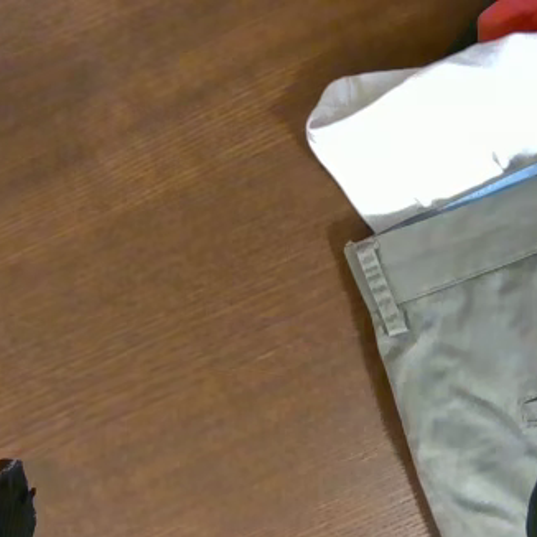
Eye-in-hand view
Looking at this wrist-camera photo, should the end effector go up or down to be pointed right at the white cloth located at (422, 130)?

up

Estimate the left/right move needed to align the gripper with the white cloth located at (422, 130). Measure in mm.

70 right

